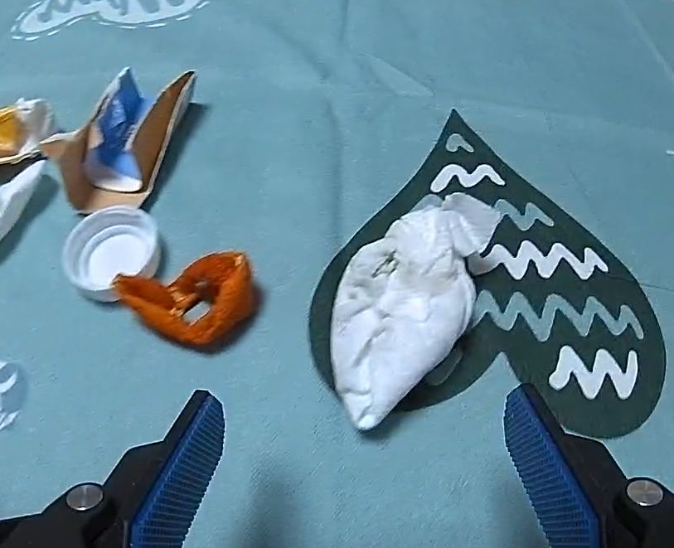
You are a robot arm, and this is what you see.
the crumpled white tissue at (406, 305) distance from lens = 166 millimetres
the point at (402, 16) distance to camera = 308 millimetres
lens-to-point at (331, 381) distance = 174 millimetres
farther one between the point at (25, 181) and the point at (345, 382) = the point at (25, 181)
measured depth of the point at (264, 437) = 162 millimetres
